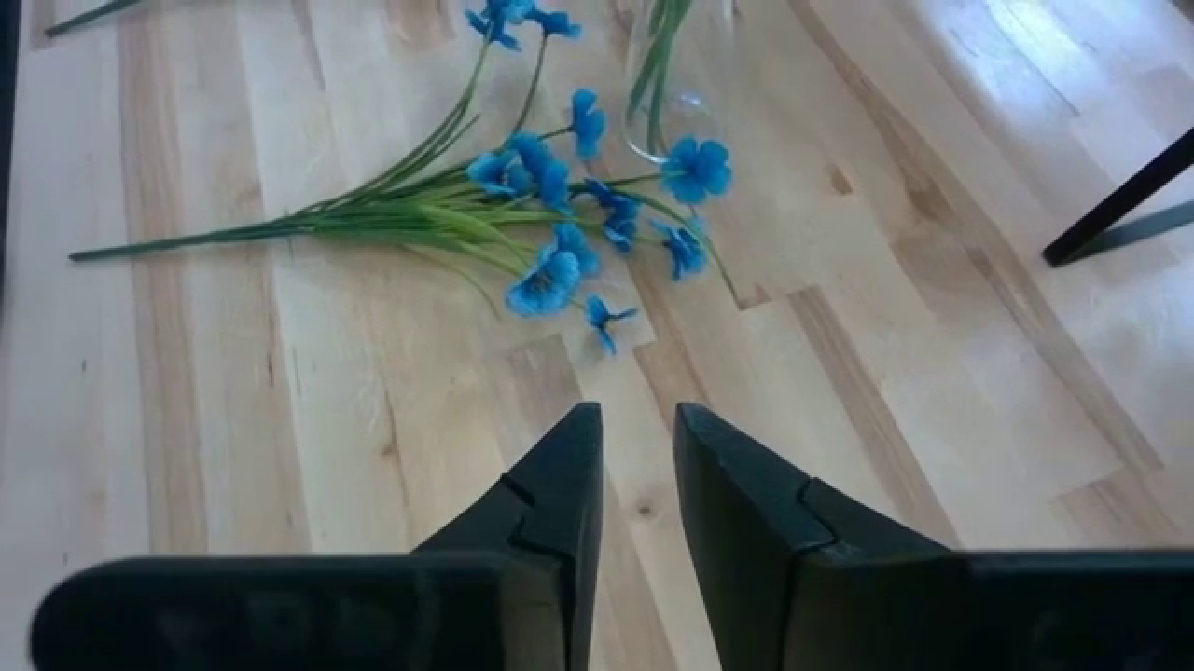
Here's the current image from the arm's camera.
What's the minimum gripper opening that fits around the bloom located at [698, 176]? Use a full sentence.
The span of the bloom located at [698, 176] from edge to edge is 0.04 metres.
